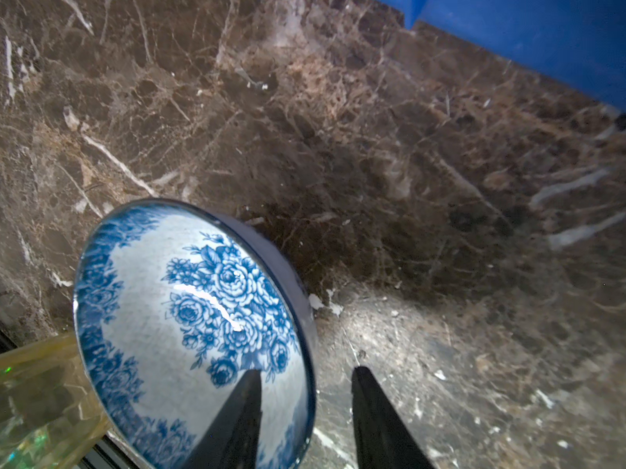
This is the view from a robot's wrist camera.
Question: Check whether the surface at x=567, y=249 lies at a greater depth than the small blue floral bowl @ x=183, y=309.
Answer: No

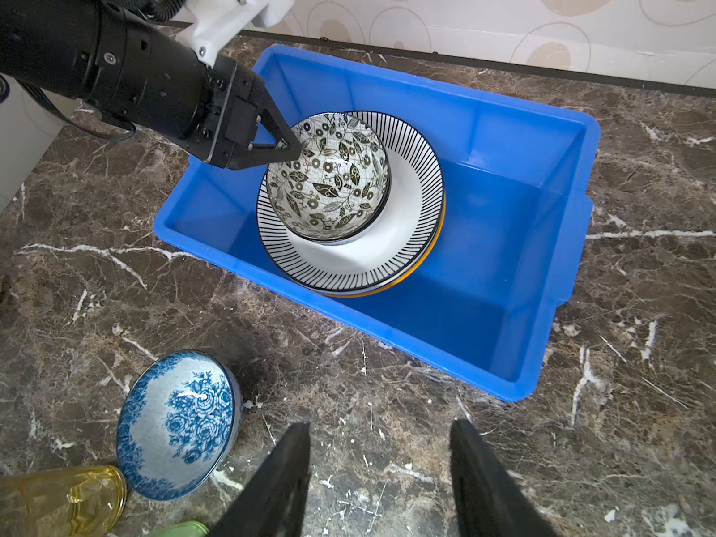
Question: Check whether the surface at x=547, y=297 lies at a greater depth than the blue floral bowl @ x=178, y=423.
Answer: No

